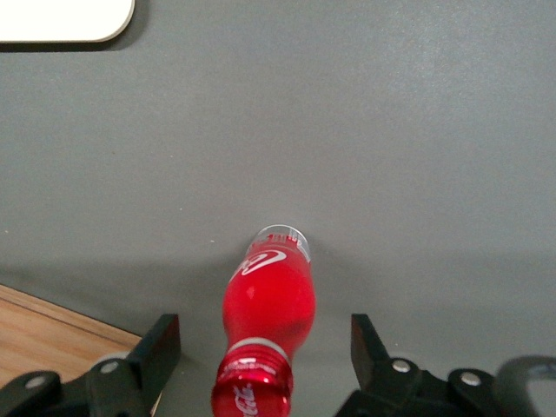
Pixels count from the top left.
Prompt: What's the depth to the spot at 130,153? [m] Format: JSON
Response: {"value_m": 0.286}

Prompt: I want to know how far the spot at 531,39 is from the camera. [m] Format: JSON
Response: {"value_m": 0.267}

Prompt: The spot at 148,64 further away than the spot at 178,393? Format: JSON
Response: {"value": false}

